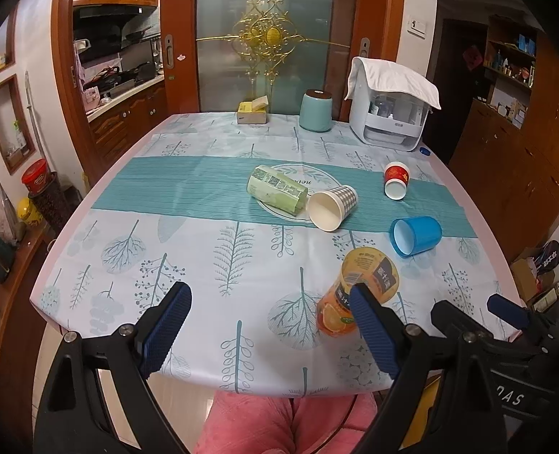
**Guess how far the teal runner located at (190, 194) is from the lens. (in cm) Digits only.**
57.0

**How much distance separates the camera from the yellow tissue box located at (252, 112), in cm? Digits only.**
88.6

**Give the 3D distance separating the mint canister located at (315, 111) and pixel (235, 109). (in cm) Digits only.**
47.7

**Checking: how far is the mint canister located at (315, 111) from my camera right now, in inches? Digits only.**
33.2

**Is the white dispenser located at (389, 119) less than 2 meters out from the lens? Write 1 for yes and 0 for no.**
1

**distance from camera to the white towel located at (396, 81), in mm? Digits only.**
642

